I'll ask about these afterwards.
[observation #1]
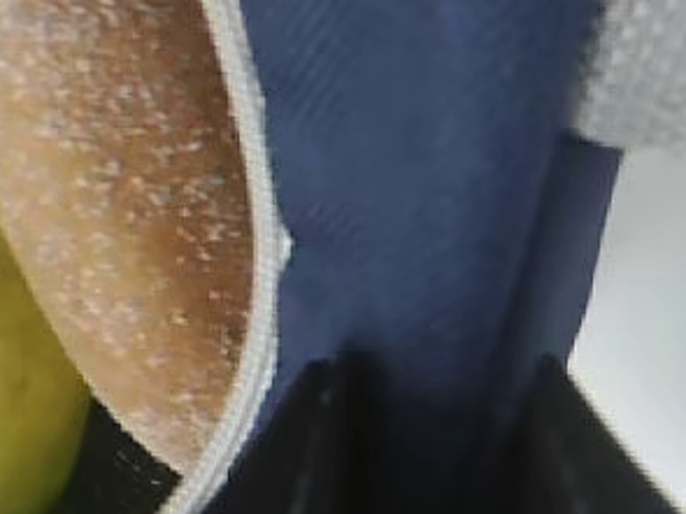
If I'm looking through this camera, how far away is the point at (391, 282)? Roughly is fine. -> Around 0.11 m.
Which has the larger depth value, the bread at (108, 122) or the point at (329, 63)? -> The more distant is the bread at (108, 122).
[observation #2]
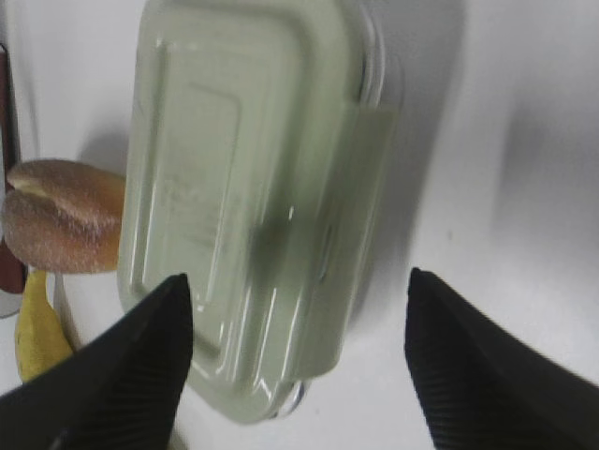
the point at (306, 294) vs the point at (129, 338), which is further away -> The point at (306, 294) lies farther out.
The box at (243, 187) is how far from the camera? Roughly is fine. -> Roughly 0.15 m.
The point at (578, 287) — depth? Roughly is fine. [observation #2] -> Close to 0.14 m.
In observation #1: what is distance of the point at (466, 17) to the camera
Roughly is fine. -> Around 0.10 m.
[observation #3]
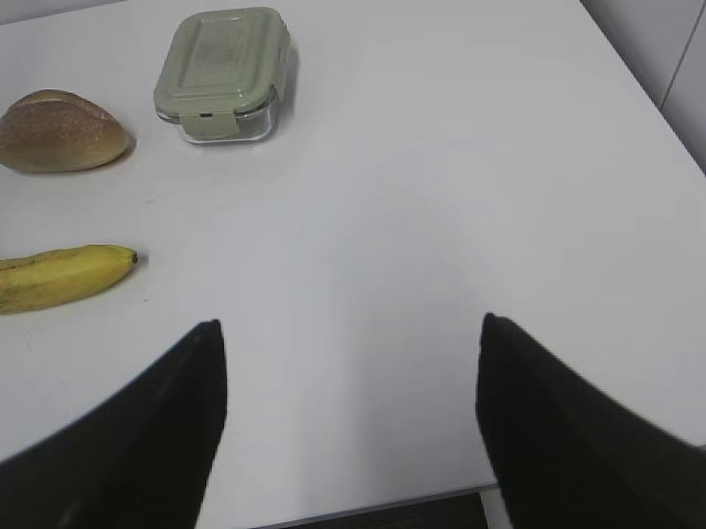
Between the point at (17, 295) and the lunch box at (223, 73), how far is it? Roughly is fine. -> It's about 0.23 m.
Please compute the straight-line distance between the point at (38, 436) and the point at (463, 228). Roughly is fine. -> Around 0.32 m, point to point.
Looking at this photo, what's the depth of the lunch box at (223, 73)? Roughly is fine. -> Around 0.45 m.
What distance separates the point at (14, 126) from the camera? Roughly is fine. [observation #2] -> The camera is 0.41 m from the point at (14, 126).
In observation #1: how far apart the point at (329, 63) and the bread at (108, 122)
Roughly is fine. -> 0.06 m or so.
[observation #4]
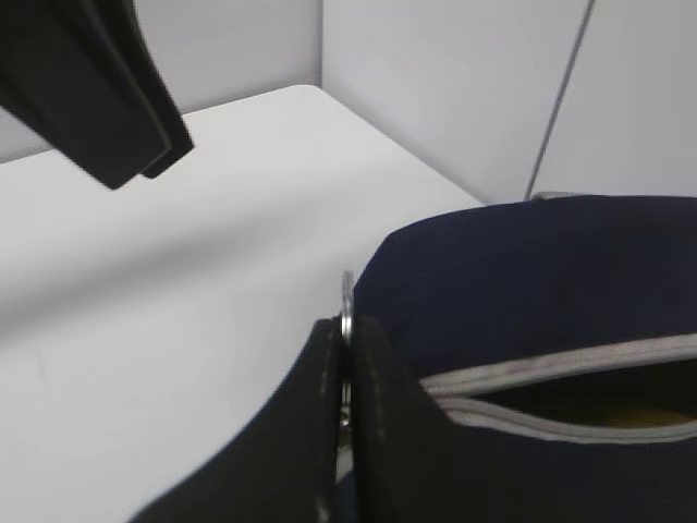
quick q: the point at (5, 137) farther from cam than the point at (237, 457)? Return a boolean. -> true
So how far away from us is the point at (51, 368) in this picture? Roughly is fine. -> Somewhere near 0.40 m.
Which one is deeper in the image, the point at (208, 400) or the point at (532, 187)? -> The point at (532, 187) is further away.
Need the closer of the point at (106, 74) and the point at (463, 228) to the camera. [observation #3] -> The point at (463, 228), it seems.
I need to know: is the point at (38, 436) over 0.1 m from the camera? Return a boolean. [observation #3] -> true
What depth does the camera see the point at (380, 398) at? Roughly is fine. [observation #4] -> The point at (380, 398) sits about 0.08 m away.
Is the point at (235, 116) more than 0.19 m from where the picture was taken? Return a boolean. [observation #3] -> true
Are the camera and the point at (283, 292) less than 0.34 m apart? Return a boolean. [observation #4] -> false
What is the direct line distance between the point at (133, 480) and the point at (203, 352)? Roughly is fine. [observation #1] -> Around 0.10 m, point to point.
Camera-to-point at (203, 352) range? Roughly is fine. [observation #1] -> 0.16 m or so.
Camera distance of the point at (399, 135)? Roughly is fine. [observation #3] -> 0.47 m, roughly.
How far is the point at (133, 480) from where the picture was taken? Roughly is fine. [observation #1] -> I'd estimate 0.25 m.
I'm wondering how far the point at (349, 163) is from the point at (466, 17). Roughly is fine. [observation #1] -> Somewhere around 0.02 m.
